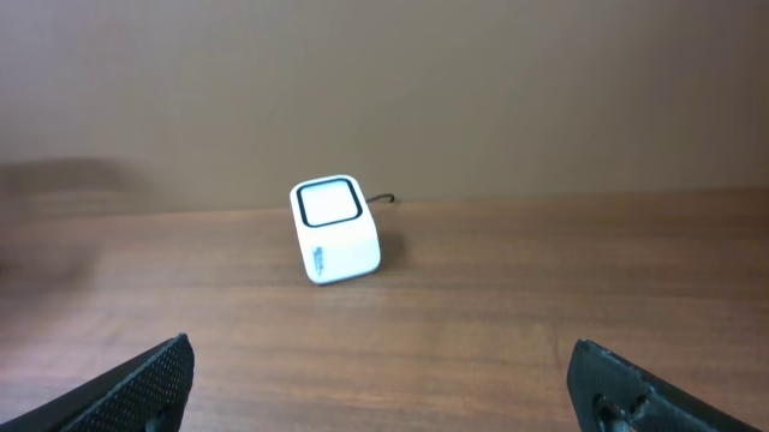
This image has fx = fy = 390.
### Give me the range from the camera to the white scanner.
47.1 centimetres

### Could a parallel gripper set to 11 centimetres close around the white scanner? (yes/no)
Yes

